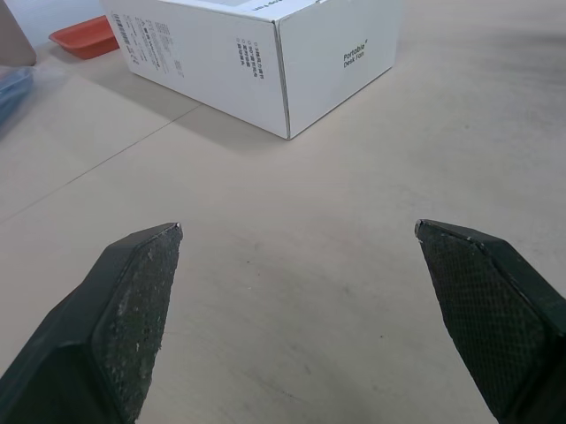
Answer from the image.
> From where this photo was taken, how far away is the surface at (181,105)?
The camera is 32.2 cm from the surface at (181,105).
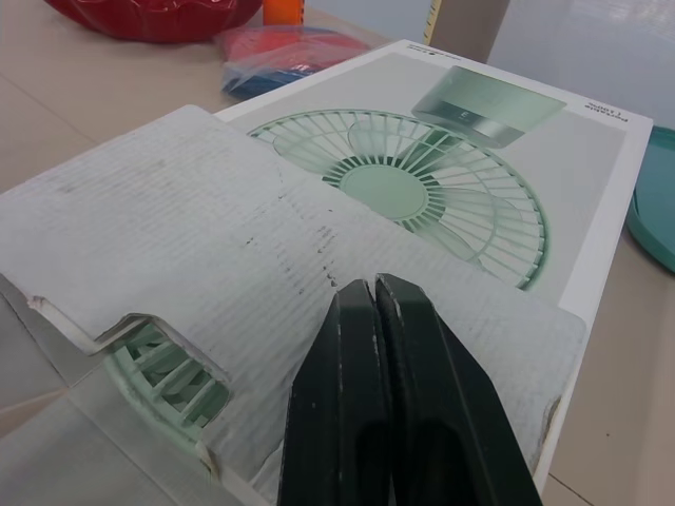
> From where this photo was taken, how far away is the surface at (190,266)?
The camera is 10.5 cm from the surface at (190,266).
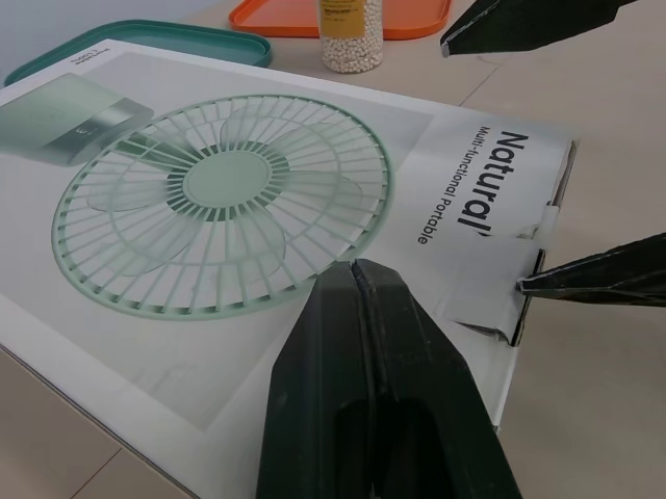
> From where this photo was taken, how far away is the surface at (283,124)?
The camera is 15.7 cm from the surface at (283,124).
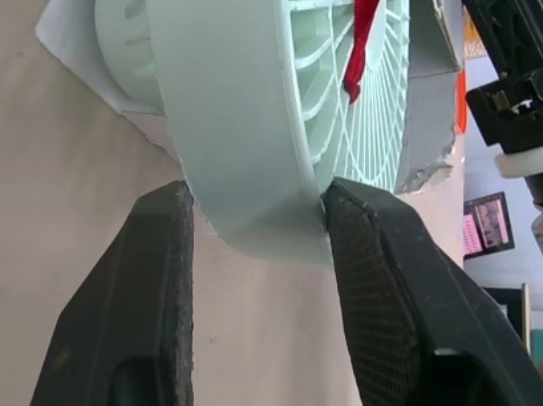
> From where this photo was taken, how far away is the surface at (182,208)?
The camera is 7.5 cm from the surface at (182,208).
